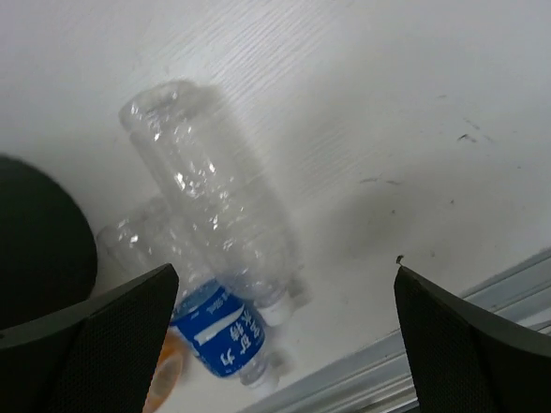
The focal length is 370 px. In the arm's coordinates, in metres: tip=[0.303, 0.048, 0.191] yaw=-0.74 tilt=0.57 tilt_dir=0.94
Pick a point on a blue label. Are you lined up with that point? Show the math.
Blue label: at (223, 332)
Where the gripper would land: (309, 185)
Error right in the picture ≈ -0.067 m
Error up in the picture ≈ -0.115 m
Picture right, in the arm's axes = (cos(yaw), sin(yaw)) = (cos(-0.74), sin(-0.74)) = (0.738, -0.674)
Picture up, in the arm's axes = (-sin(yaw), cos(yaw)) = (0.674, 0.738)
Move = error right * picture right + error up * picture up = -0.067 * (0.738, -0.674) + (-0.115) * (0.674, 0.738) = (-0.127, -0.040) m
Goal = tip + move = (0.303, 0.048) + (-0.127, -0.040) = (0.176, 0.008) m
Length of the move = sqrt((-0.127)^2 + (-0.040)^2) = 0.133 m
Lined up (within 0.02 m)? 0.133 >= 0.02, so no
